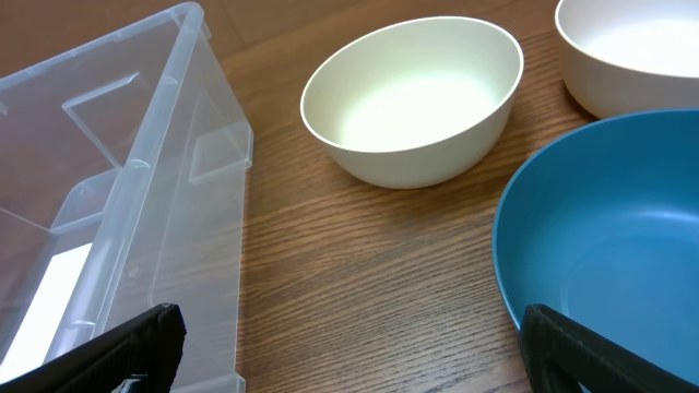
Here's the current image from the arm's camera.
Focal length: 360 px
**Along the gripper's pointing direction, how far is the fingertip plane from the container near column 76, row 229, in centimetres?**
Roughly 25.6 cm.

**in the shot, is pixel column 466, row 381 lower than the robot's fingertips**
Yes.

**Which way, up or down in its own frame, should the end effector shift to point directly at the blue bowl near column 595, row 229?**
Shift down.

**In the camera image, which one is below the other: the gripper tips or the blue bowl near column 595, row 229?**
In the camera image, the gripper tips are below the blue bowl near column 595, row 229.

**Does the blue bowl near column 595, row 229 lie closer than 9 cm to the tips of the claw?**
no

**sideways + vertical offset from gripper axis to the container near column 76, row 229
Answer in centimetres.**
You'd move 29.4 cm to the left and 12.1 cm down.

